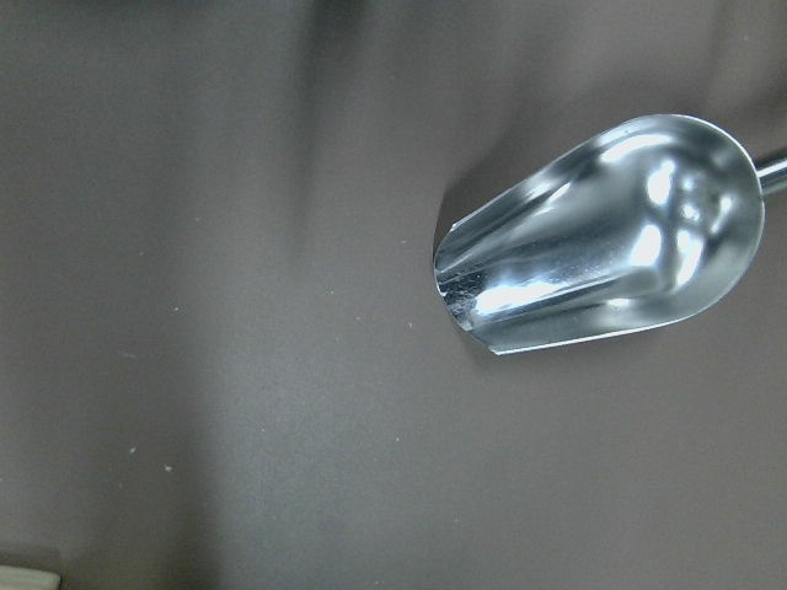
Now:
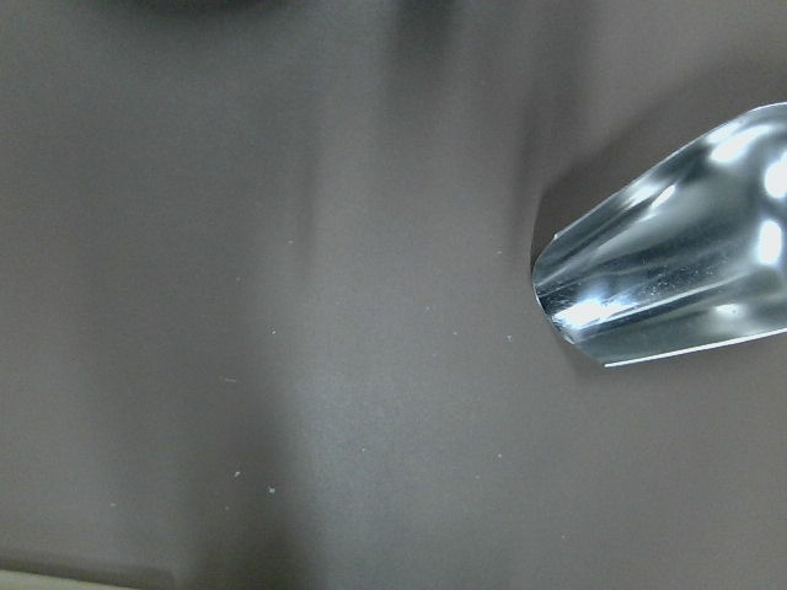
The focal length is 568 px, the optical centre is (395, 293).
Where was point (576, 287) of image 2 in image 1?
[473, 278]
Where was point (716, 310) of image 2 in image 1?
[599, 305]
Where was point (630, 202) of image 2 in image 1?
[523, 199]
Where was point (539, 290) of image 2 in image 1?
[438, 279]
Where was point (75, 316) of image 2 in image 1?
out of view
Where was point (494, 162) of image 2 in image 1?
[401, 154]
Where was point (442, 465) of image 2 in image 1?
[341, 447]
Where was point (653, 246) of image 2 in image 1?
[544, 242]
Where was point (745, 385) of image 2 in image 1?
[630, 379]
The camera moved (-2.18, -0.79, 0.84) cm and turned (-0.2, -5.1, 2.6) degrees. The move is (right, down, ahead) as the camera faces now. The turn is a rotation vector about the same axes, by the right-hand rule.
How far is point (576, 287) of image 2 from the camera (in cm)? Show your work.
Match in image 1: (473, 278)
Lens distortion: small
Without the rotation = (473, 278) rotated by (0.2, 5.1, -2.6) degrees = (524, 271)
Parallax in x = 524 - 576 = -52 px
Pixels from centre = 524 - 395 = 129 px
Depth = (focal length * move right - pixels from centre * move ahead) / parallax = (568 * (-2.18) - 129 * 0.84) / (-52) = (-1238.24 - 108.36) / (-52) = -1346.6 / (-52) = 25.9 cm
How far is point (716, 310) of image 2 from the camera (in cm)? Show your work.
Match in image 1: (599, 305)
Lens distortion: small
Without the rotation = (599, 305) rotated by (0.2, 5.1, -2.6) degrees = (658, 293)
Parallax in x = 658 - 716 = -58 px
Pixels from centre = 658 - 395 = 263 px
Depth = (focal length * move right - pixels from centre * move ahead) / parallax = (568 * (-2.18) - 263 * 0.84) / (-58) = (-1238.24 - 220.92) / (-58) = -1459.16 / (-58) = 25.2 cm
